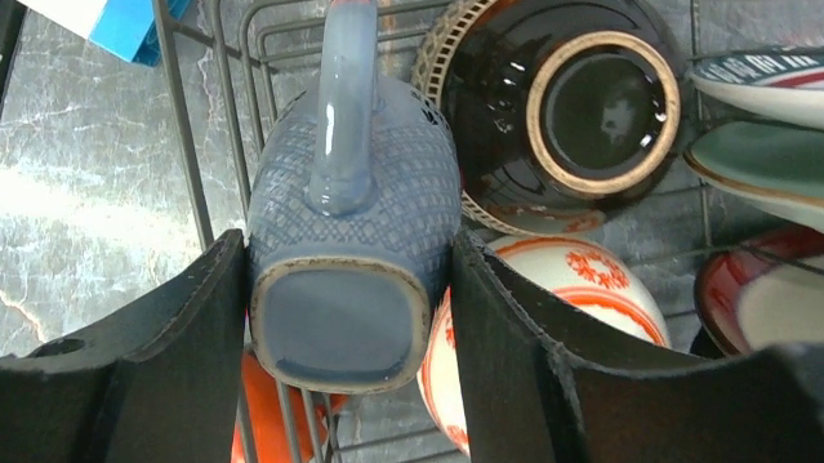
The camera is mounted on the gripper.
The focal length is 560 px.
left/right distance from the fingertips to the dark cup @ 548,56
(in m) Right by 0.062 m
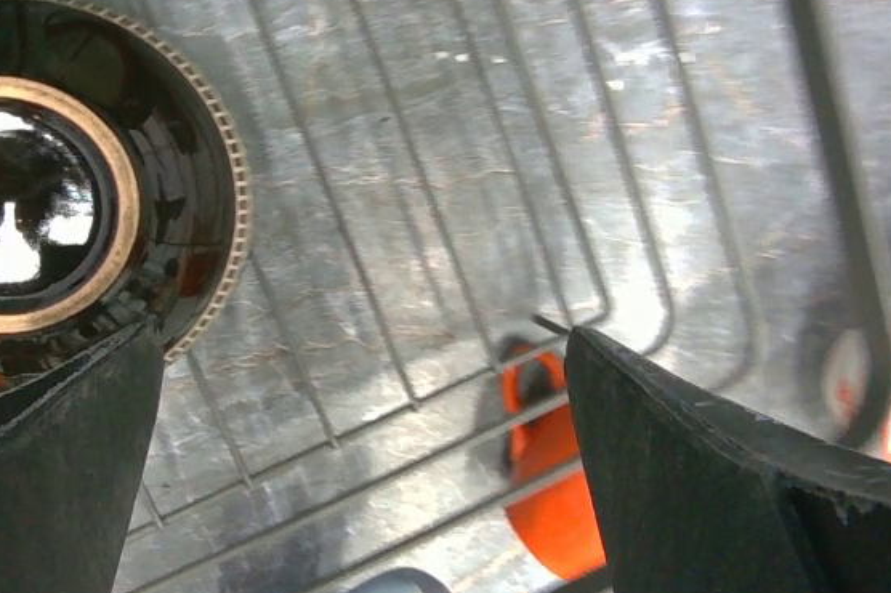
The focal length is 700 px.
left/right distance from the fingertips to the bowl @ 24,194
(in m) Left by 0.081 m
